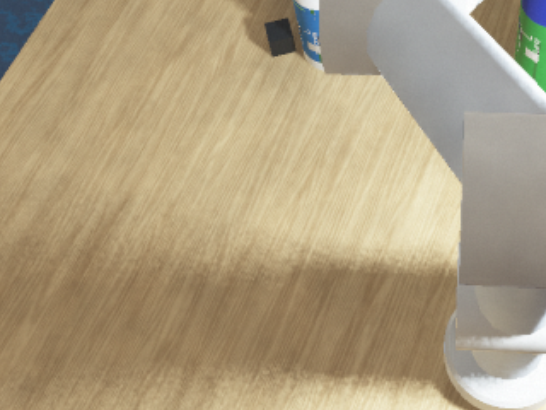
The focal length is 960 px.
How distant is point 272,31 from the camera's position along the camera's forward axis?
3.525 feet

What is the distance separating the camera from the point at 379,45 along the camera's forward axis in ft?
1.926

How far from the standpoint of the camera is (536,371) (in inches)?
33.62

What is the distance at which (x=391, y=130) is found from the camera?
1027mm

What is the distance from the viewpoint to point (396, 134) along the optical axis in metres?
1.024

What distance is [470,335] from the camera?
29.26 inches

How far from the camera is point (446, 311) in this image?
928 millimetres

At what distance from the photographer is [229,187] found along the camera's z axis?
102.6 cm
